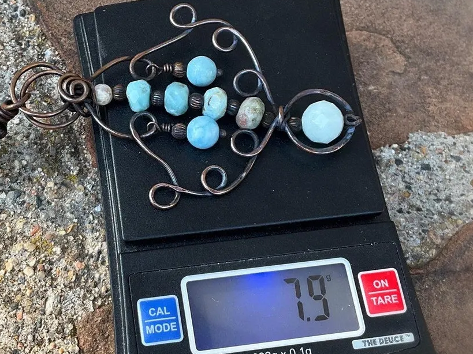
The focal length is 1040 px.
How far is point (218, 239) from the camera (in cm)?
26.4
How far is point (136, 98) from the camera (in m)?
0.270
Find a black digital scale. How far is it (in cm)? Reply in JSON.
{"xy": [252, 244], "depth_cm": 26.4}
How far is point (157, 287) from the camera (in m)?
0.258
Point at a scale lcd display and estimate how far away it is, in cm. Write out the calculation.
Location: (270, 306)
Endpoints: (185, 315), (357, 297)
Apparent span = √((357 - 185)² + (315 - 297)²) = 173 px
Physical span ≈ 4.3 cm
Distance = focal length · physical span / apparent span = 1040 · 4.3 / 173 = 25.8 cm
